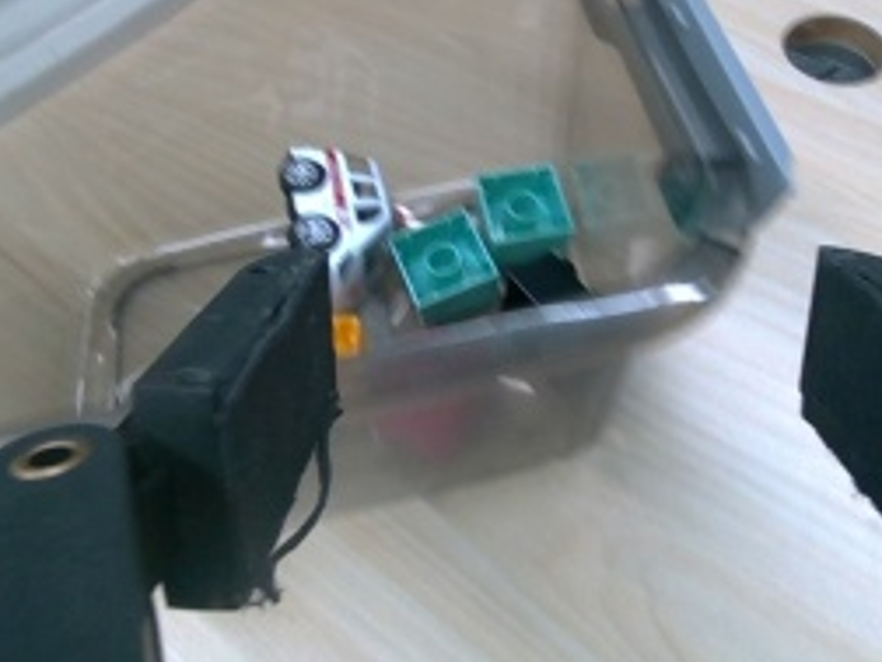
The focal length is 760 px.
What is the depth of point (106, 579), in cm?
5.1
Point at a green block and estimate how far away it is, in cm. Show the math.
Position in the image: (449, 271)
Edges: (406, 287), (487, 254)
Apparent size = sqrt((487 - 406)**2 + (287 - 254)**2) = 87 px
Real size ~ 3.2 cm
Depth = focal length * real size / apparent size = 760 * 3.2 / 87 = 28.0 cm
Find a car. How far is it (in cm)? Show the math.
Position in the image: (330, 183)
Edges: (327, 150), (353, 305)
Apparent size = sqrt((353 - 327)**2 + (305 - 150)**2) = 157 px
Real size ~ 6.1 cm
Depth = focal length * real size / apparent size = 760 * 6.1 / 157 = 29.5 cm
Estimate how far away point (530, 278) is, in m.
0.27
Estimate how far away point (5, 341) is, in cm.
30.5
